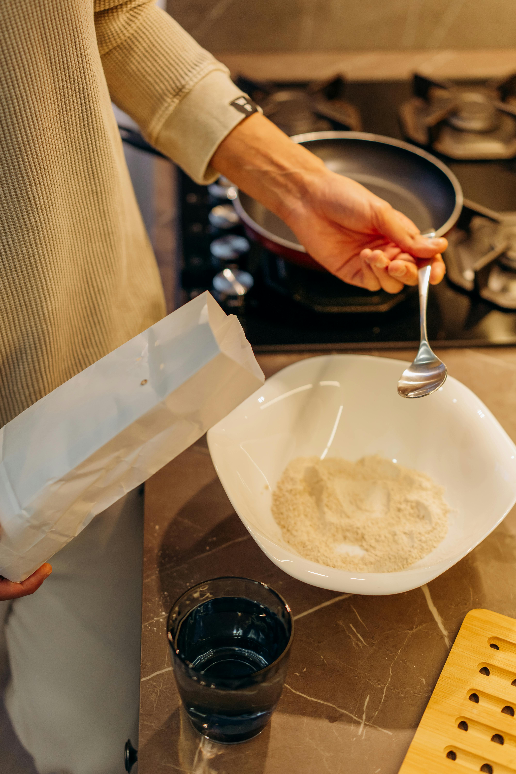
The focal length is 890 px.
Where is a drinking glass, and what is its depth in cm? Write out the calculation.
Pixel: (230, 655)
Edge pixels: (227, 741), (232, 577)
Span in the image = √((232 − 227)² + (741 − 577)²) = 164 px
Physical span ≈ 11.2 cm
Depth = focal length × physical span / span in the image = 890 × 11.2 / 164 = 60.8 cm
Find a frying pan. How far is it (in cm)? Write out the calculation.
Pixel: (374, 173)
Edge pixels: (237, 210), (452, 172)
Span in the image = √((452 − 237)² + (210 − 172)²) = 218 px
Physical span ≈ 23.9 cm
Depth = focal length × physical span / span in the image = 890 × 23.9 / 218 = 97.6 cm
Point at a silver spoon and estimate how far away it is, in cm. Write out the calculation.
Pixel: (425, 357)
Edge pixels: (421, 396), (427, 234)
Span in the image = √((427 − 421)² + (396 − 234)²) = 162 px
Physical span ≈ 13.6 cm
Depth = focal length × physical span / span in the image = 890 × 13.6 / 162 = 74.7 cm
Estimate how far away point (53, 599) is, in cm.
76.2
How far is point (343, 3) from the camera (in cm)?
125.8
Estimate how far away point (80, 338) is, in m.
0.76
